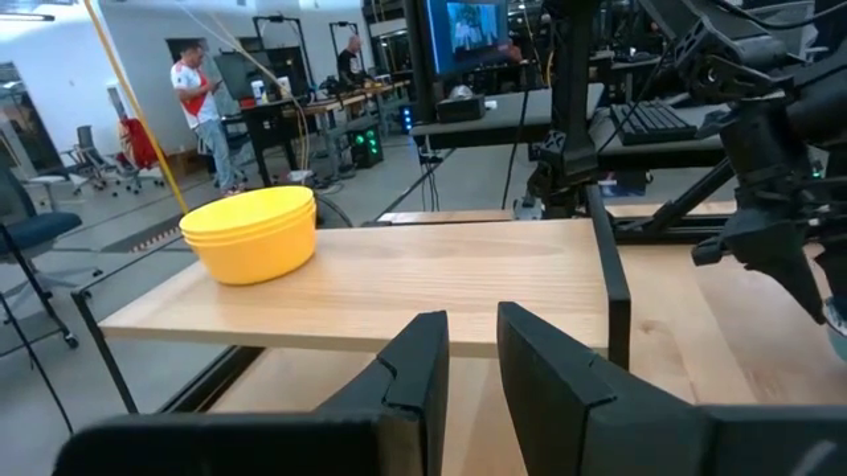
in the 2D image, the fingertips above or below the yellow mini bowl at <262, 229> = Below
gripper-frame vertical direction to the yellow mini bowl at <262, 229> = Down
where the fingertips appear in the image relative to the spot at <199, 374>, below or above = Above
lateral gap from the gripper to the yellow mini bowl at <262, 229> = Left 5.9 in
